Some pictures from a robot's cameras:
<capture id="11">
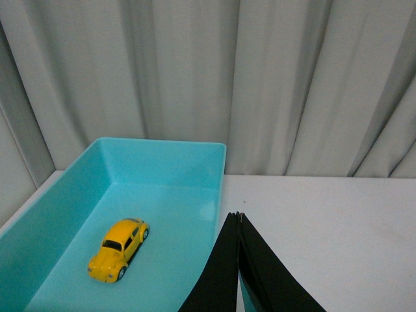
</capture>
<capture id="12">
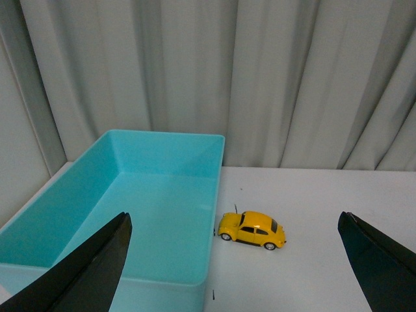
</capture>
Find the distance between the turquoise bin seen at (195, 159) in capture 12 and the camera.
538 mm.
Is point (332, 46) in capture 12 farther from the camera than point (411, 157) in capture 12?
No.
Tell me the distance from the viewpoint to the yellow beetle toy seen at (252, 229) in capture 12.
395 mm.
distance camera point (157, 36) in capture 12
455 mm.
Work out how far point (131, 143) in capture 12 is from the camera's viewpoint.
533 mm.
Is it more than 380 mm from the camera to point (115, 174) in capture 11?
Yes.
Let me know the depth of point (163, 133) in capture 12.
513 mm.
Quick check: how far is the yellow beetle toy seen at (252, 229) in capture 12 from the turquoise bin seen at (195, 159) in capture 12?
202 mm.
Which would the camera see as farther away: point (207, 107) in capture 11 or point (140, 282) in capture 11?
Point (207, 107) in capture 11.
